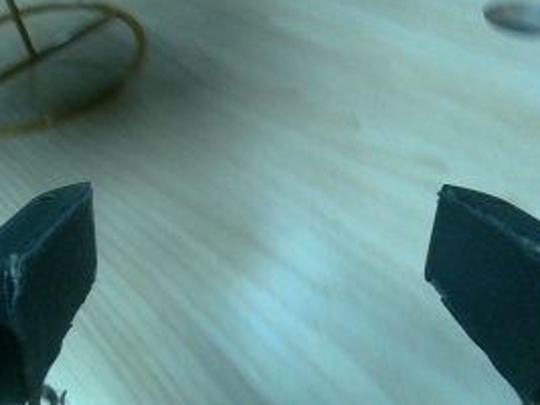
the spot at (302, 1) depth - 35.0 cm.
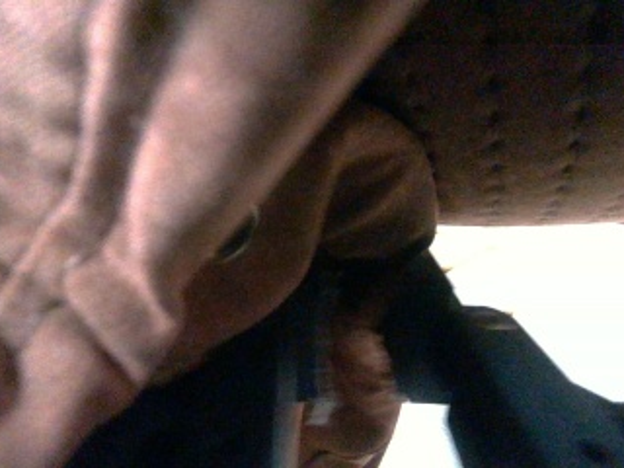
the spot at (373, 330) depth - 8.1 cm.
